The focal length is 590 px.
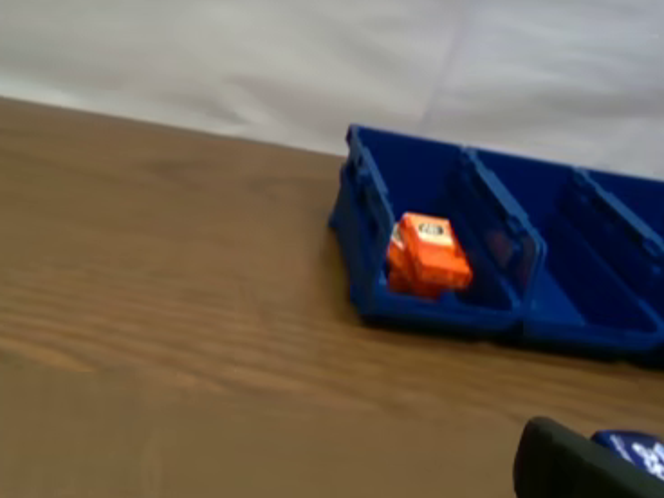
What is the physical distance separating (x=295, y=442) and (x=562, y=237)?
1.039ft

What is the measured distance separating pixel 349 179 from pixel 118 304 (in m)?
0.198

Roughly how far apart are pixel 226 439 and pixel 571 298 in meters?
0.319

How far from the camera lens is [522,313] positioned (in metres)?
0.393

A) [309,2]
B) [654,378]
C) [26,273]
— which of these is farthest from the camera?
[309,2]

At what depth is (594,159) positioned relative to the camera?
2.175ft

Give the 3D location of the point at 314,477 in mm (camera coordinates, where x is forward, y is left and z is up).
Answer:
(291, 9, -111)

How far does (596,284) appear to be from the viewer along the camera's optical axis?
1.565 feet

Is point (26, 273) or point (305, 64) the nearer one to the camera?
point (26, 273)

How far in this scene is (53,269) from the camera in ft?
1.157

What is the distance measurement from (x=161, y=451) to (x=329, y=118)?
0.401m

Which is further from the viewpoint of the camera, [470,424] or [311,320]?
[311,320]

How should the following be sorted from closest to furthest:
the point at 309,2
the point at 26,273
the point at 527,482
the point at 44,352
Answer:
the point at 527,482 → the point at 44,352 → the point at 26,273 → the point at 309,2

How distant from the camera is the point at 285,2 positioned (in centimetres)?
52.5

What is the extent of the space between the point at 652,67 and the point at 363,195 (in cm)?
36.3

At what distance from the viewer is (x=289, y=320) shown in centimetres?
38.3

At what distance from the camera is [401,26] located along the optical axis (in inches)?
21.73

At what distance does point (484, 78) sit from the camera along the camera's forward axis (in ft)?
1.948

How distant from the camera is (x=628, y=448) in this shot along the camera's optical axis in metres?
0.336

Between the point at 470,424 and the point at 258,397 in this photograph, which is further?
the point at 470,424

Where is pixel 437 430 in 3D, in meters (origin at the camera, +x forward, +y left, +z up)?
(0.344, -0.057, -0.101)

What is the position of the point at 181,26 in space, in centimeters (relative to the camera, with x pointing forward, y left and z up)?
(52.2, 13.9, 20.7)

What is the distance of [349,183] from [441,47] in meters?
0.202
